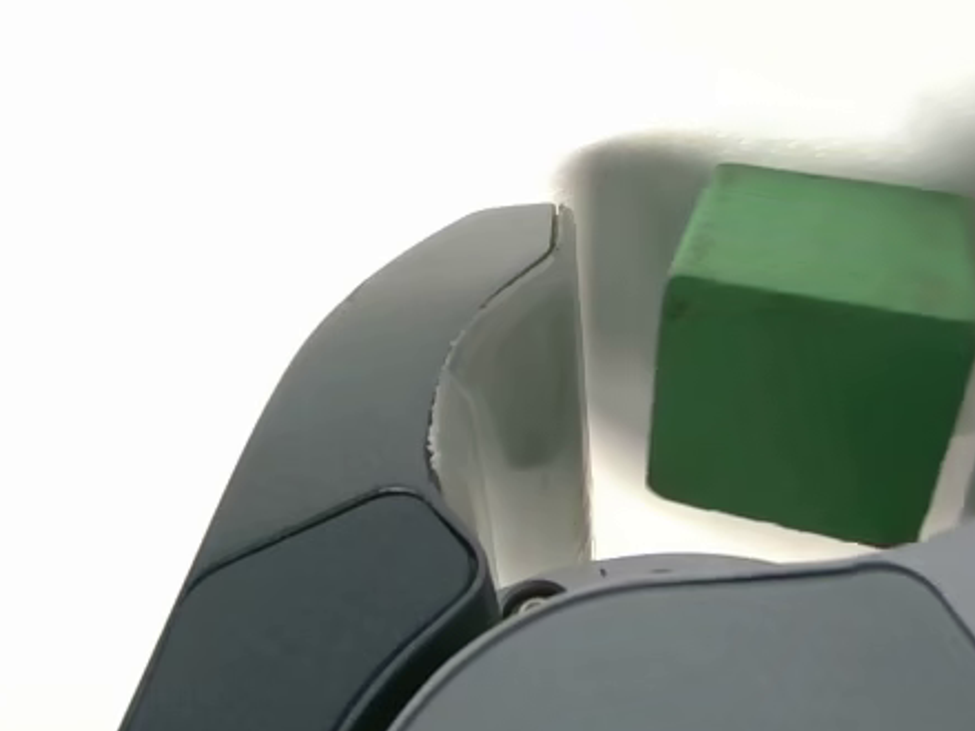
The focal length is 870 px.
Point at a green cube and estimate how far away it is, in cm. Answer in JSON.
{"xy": [818, 348], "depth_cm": 10.8}
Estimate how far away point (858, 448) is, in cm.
11.2
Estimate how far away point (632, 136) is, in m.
0.14
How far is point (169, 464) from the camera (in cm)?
23.2
